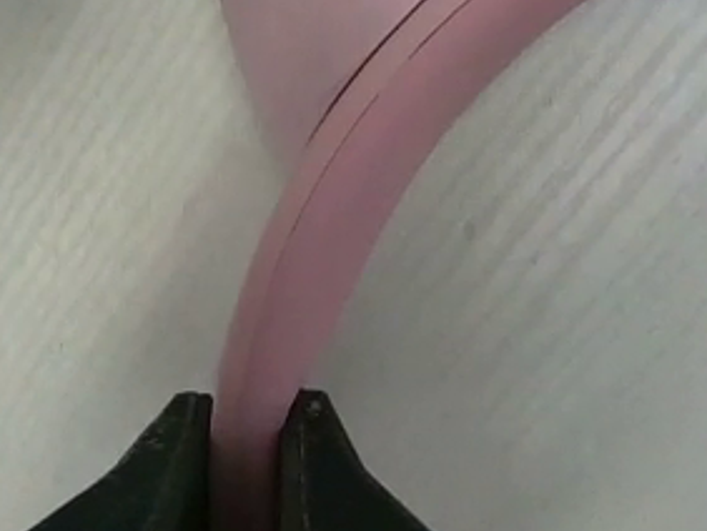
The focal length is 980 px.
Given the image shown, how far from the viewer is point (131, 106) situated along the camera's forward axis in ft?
0.489

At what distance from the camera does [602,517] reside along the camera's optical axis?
0.166m

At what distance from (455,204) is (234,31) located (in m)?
0.042

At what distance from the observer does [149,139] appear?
0.150 metres

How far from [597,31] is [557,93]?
1.0cm

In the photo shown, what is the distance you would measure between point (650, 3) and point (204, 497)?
0.308ft

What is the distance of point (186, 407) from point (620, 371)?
0.071 metres

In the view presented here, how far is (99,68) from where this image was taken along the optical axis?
14.8cm

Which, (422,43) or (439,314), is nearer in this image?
(422,43)

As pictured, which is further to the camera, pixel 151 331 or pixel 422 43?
pixel 151 331

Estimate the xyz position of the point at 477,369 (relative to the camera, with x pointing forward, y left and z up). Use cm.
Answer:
(15.9, -2.0, -1.7)

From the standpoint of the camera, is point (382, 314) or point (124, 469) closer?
point (124, 469)

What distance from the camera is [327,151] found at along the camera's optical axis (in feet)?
0.380

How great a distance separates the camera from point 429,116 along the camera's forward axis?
0.393 feet

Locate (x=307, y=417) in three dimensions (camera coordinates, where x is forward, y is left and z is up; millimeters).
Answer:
(127, 6, -20)

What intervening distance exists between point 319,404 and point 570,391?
48mm

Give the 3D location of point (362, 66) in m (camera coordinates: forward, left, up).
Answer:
(0.122, -0.001, 0.024)

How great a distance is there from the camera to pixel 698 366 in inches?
6.27

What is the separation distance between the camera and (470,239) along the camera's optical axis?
15.4 centimetres

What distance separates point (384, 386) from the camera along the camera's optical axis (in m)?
0.160

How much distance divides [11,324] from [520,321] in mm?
83
